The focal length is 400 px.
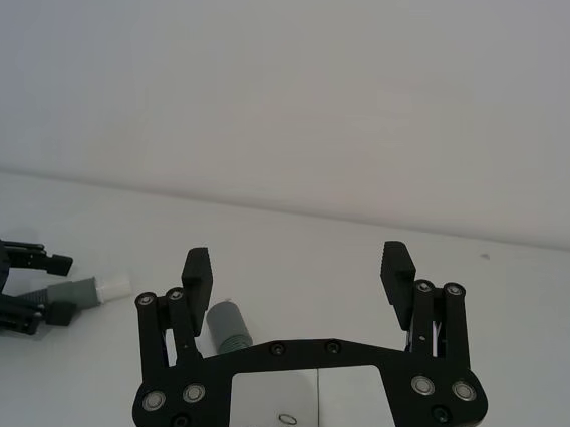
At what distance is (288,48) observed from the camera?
396 mm

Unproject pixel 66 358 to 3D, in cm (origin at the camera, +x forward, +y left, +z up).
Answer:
(30.1, 16.9, -11.2)

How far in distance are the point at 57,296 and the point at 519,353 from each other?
0.38 meters

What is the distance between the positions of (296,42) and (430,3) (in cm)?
12.6

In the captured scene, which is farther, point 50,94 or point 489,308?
point 50,94

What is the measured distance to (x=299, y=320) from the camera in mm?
347

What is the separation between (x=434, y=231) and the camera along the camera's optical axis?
1.503 ft

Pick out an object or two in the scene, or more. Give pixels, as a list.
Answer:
- white label (306,416)

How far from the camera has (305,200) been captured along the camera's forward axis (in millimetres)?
482

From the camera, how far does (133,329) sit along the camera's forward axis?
12.97 inches

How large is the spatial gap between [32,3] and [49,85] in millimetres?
91

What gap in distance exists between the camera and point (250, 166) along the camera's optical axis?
47.7cm

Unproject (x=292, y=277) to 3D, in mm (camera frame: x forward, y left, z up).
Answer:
(397, -7, -64)

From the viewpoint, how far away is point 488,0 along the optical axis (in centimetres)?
33.9

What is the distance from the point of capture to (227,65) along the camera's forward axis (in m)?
0.42

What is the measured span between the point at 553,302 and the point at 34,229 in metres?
0.54
